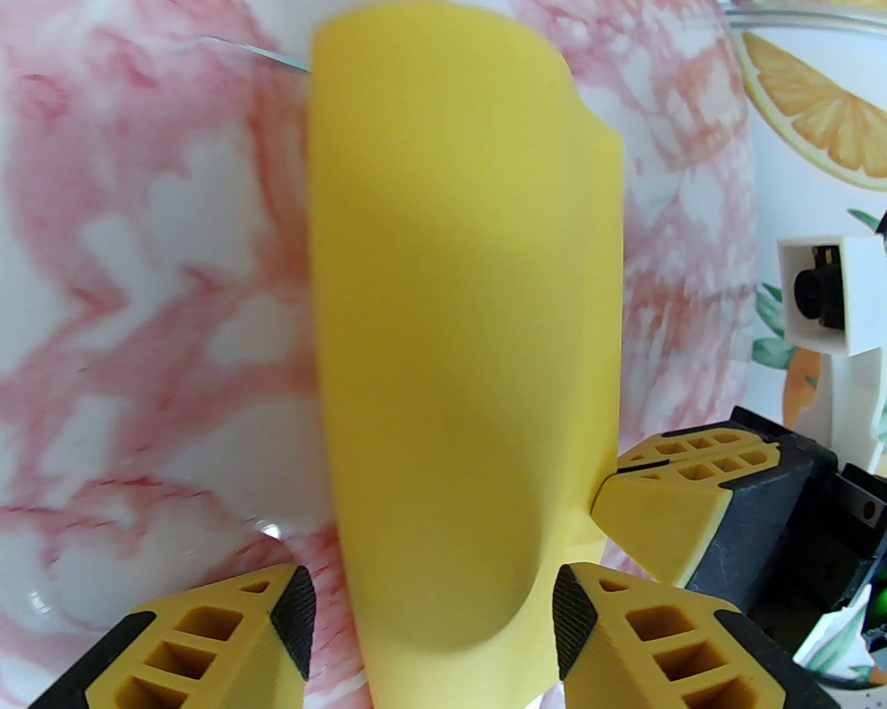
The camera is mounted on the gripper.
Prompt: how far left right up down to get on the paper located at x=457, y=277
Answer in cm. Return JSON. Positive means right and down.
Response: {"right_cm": 1, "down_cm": -6}

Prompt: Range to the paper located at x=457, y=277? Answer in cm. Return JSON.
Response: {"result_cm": 6}

